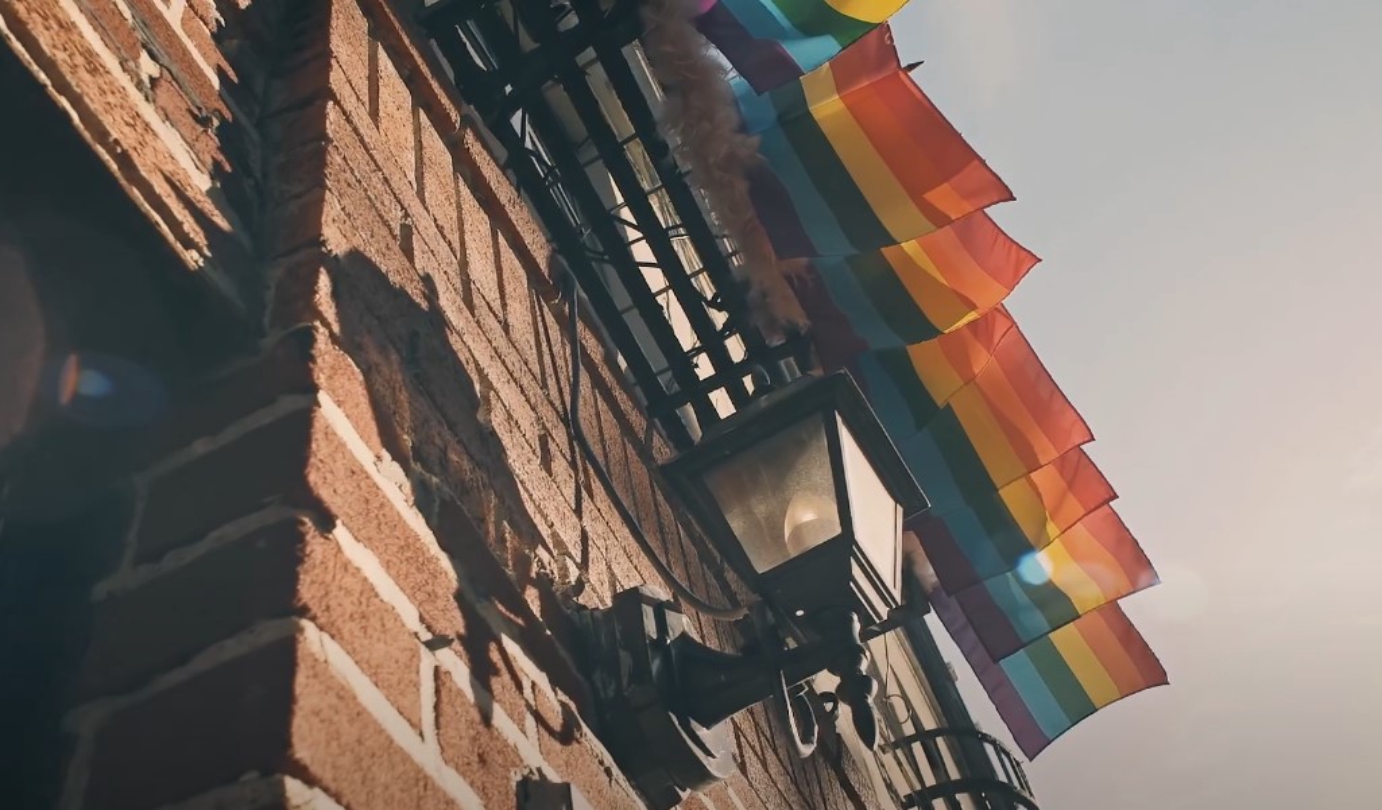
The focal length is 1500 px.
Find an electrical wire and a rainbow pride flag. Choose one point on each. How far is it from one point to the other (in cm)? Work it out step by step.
Electrical wire: pixel (610, 484), depth ≈ 179.2 cm
Rainbow pride flag: pixel (858, 157), depth ≈ 279.1 cm
Difference in the image plane ≈ 69.0 cm
Depth difference = 279.1 - 179.2 = 99.9 cm
Total distance = √(difference in the image plane² + depth difference²) = √(69.0² + 99.9²) = 121.4 cm
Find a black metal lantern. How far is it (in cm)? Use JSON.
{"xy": [798, 568], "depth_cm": 165.2}
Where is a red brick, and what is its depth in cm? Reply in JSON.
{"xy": [192, 607], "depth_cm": 109.9}
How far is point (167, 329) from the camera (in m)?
1.190
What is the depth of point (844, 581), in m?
1.628
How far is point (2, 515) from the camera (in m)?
1.136
